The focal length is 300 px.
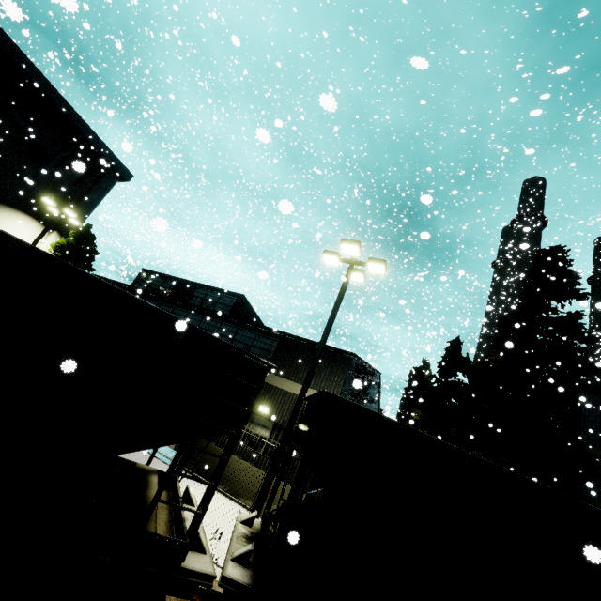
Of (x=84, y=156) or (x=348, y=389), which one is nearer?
(x=348, y=389)

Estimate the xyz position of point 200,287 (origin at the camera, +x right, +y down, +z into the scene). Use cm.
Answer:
(-777, -98, 2334)

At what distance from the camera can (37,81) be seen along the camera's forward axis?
17500mm

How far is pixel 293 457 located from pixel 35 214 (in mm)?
22049

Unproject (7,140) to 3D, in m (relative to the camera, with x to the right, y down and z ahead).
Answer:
(-17.33, -9.46, 17.75)

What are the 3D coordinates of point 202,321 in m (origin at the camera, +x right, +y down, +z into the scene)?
(-5.88, 1.27, 18.02)

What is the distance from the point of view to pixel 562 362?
16.8 meters

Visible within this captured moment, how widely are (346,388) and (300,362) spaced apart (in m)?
2.62

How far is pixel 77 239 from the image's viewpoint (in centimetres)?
1845

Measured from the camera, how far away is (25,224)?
63.3 ft

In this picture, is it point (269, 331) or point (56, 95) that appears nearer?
point (269, 331)

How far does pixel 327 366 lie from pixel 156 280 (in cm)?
1784

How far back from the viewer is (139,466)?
20.3ft

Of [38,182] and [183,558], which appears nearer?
[183,558]

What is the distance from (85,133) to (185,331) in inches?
923

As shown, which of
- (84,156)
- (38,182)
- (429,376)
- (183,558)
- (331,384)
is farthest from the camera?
(429,376)

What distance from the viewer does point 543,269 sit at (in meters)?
19.0

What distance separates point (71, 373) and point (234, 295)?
18283 millimetres

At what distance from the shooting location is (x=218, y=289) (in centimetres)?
2269

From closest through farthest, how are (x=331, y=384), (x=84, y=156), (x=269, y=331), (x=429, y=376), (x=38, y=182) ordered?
1. (x=331, y=384)
2. (x=269, y=331)
3. (x=38, y=182)
4. (x=84, y=156)
5. (x=429, y=376)

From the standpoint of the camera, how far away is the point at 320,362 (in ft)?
48.1

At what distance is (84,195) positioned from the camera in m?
21.6

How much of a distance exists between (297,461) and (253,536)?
24.3 ft
